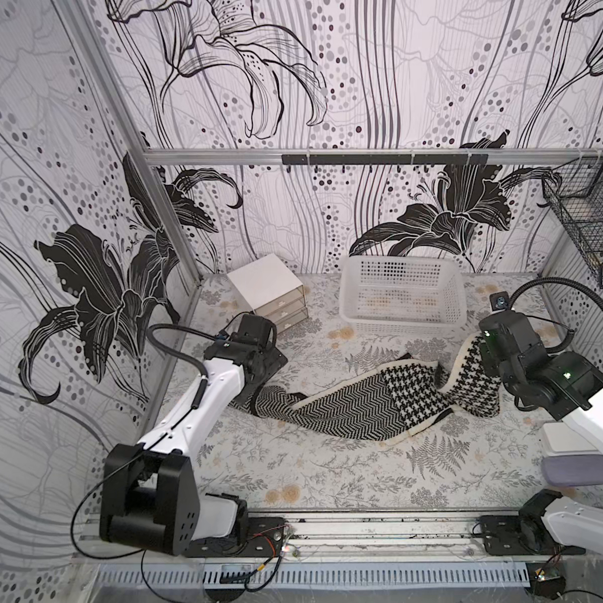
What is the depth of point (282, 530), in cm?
75.6
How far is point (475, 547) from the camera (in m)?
0.74
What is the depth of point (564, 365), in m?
0.49
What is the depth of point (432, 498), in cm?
80.0
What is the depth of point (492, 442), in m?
0.88
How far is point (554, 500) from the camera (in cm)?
65.2
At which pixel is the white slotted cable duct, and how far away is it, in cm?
(508, 573), 71.2 cm
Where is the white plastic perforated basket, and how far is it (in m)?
(381, 295), 1.172 m
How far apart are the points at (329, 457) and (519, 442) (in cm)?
45.2
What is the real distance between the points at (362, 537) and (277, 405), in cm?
33.7
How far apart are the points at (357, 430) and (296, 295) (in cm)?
40.5
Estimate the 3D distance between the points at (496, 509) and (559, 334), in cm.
56.4
